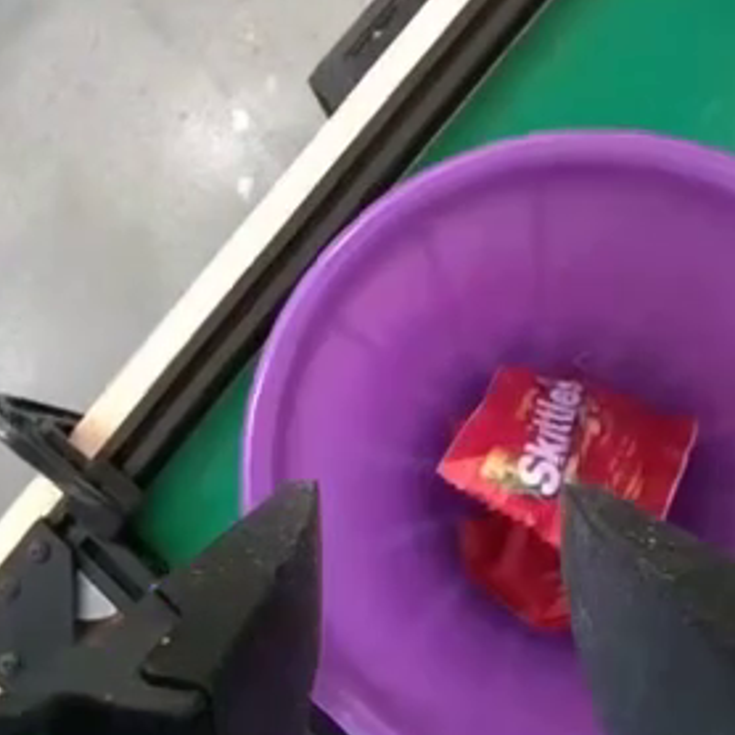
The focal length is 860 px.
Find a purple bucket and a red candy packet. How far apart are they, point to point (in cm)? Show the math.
Purple bucket: pixel (609, 257), depth ≈ 25.4 cm
Red candy packet: pixel (551, 432), depth ≈ 28.7 cm
Gap in the image plane ≈ 5.5 cm
Depth gap = 28.7 - 25.4 = 3.3 cm
Straight-line distance = sqrt(gap in the image plane^2 + depth gap^2) = sqrt(5.5^2 + 3.3^2) = 6.4 cm
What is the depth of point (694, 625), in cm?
7.2
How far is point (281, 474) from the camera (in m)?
0.223
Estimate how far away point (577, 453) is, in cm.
28.4
